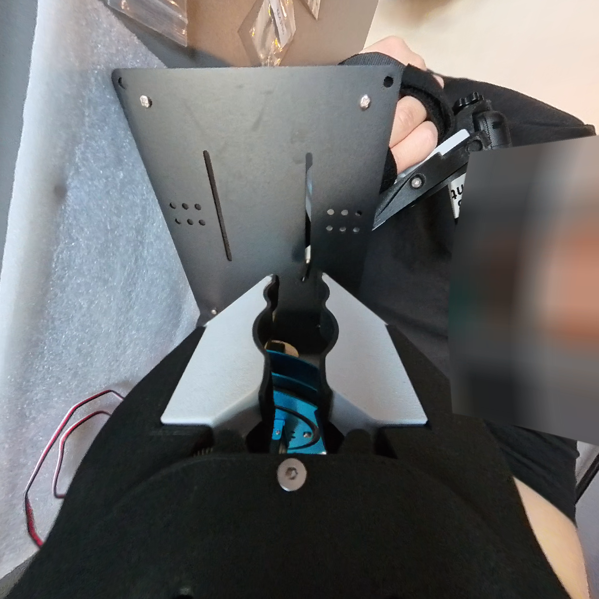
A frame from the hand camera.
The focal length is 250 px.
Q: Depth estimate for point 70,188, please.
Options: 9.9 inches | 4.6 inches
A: 4.6 inches
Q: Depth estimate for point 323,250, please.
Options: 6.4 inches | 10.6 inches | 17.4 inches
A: 6.4 inches
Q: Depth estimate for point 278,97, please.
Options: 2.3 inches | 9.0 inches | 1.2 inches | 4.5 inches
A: 4.5 inches
